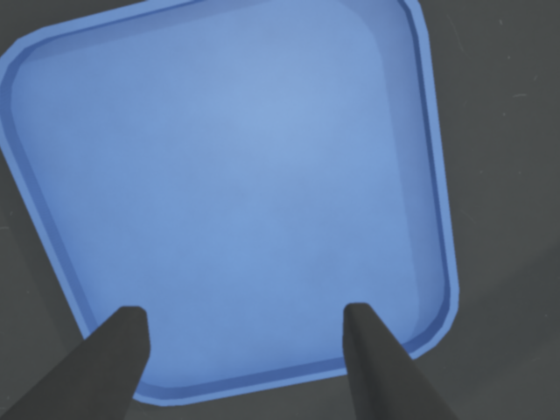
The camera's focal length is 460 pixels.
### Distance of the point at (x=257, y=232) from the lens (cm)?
31 cm

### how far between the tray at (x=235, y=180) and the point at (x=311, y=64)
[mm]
85 mm

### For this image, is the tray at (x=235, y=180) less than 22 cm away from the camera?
No

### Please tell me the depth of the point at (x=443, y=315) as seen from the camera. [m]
0.32 m

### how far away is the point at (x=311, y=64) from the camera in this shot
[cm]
27 cm

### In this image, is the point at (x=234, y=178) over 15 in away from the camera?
No

